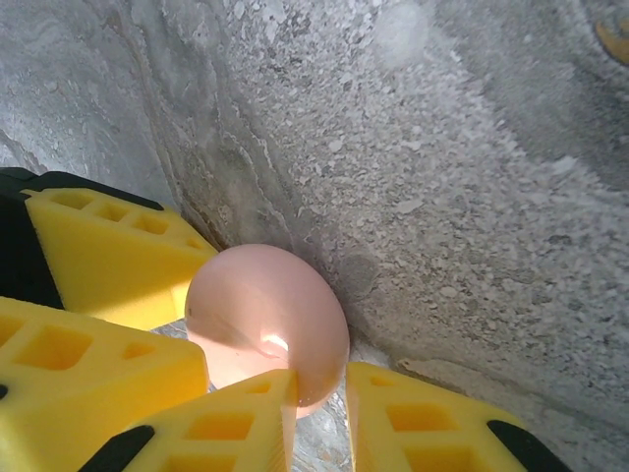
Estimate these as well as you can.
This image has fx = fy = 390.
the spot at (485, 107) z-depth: 0.070m
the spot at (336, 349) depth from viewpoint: 0.093m
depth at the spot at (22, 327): 0.074m
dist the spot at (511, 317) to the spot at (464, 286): 0.011m
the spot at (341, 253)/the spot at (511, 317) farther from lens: The spot at (341, 253)
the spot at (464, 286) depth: 0.081m
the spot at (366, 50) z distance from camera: 0.081m
